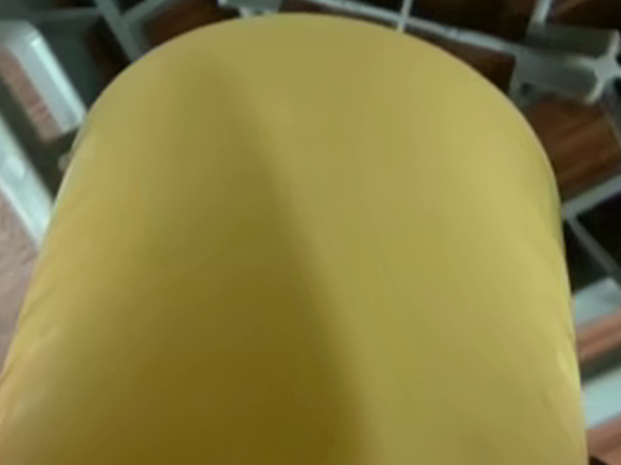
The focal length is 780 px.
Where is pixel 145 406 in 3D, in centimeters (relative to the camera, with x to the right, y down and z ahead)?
(-1.4, 1.5, 6.5)

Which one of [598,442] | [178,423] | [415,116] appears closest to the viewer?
[178,423]

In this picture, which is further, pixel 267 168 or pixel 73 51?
pixel 73 51

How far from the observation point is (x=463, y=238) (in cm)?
7.8

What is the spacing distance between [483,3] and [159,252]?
185 millimetres

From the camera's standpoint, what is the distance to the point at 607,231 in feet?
0.72

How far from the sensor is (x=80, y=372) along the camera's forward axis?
0.07m

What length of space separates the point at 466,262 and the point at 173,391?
0.03 meters

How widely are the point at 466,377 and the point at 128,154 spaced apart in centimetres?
4.3

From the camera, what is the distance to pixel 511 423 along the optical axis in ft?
0.23

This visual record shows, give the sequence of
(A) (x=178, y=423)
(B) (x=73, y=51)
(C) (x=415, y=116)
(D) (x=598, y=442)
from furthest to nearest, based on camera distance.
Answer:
(D) (x=598, y=442), (B) (x=73, y=51), (C) (x=415, y=116), (A) (x=178, y=423)

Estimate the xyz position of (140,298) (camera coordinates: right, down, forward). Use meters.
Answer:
(-0.016, 0.006, 0.072)

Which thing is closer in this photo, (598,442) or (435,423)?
(435,423)

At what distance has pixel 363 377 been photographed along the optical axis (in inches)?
2.60

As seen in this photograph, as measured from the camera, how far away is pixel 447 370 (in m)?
0.07

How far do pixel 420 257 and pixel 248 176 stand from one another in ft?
0.06

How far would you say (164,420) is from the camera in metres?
0.06

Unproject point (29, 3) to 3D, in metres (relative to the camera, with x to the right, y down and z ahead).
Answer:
(-0.070, -0.057, 0.189)

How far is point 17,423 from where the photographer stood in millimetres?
72

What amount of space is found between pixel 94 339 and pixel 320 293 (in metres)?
0.02

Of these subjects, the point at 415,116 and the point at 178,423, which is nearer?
the point at 178,423

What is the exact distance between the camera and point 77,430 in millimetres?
66

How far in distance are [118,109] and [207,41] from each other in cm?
1.3
